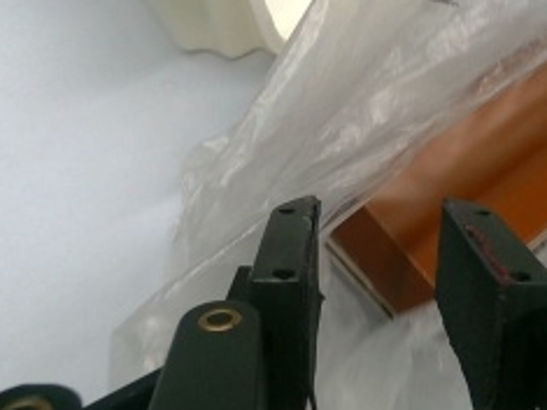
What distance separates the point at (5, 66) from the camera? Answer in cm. 23.7 centimetres from the camera.
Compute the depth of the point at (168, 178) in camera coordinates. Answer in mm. Estimated at 207 millimetres.
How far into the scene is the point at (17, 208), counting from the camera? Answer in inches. Approximately 8.2 inches.
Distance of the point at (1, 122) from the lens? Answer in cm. Its depth is about 22.5 centimetres.
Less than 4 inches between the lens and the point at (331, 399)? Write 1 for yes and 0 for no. 0
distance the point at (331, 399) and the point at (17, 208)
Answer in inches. 5.5 inches or so.
